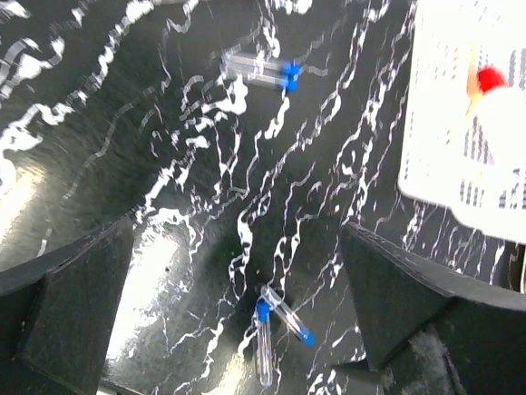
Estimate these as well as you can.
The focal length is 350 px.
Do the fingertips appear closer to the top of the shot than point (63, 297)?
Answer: yes
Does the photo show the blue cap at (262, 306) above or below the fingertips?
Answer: below
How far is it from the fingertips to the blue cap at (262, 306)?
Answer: 24 centimetres
